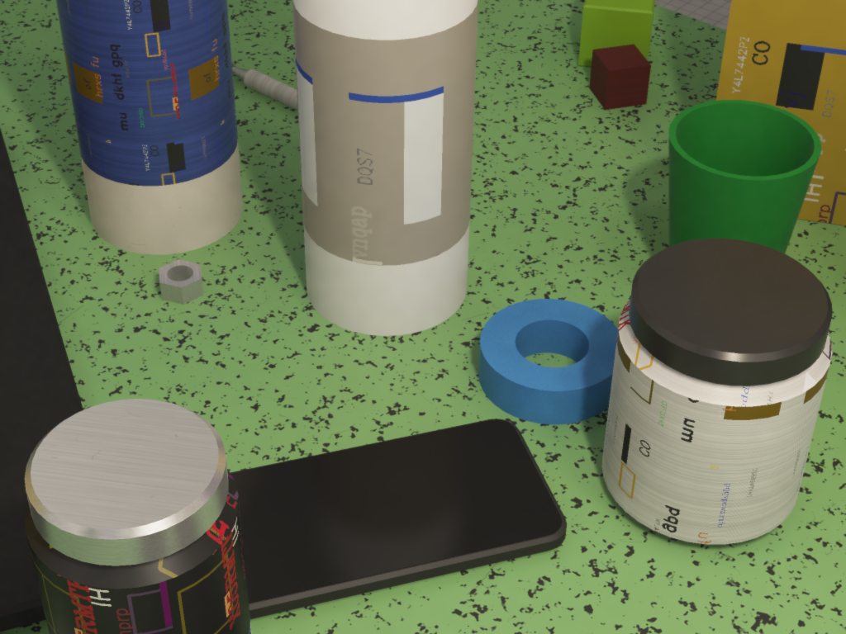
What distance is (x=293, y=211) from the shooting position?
748 mm

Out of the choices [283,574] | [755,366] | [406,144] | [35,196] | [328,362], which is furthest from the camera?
[35,196]

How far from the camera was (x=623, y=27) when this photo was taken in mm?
845

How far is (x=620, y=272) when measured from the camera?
0.711 m

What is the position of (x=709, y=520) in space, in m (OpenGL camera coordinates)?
(0.108, -0.077, -0.559)

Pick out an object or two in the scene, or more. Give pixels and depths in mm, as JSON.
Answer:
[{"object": "jar", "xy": [716, 390], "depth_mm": 524}]

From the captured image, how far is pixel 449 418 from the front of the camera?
2.065 feet

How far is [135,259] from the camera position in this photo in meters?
0.715

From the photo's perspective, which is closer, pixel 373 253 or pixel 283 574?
pixel 283 574

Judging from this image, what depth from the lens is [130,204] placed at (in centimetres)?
70.1

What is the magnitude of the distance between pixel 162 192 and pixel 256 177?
0.280 feet

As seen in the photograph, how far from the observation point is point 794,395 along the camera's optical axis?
0.527m

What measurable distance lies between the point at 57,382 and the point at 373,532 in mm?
158

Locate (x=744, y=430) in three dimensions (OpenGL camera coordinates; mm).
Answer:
(115, -41, -530)

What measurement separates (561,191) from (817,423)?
0.199 meters

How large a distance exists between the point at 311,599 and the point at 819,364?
20.4cm

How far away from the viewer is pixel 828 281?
0.707 m
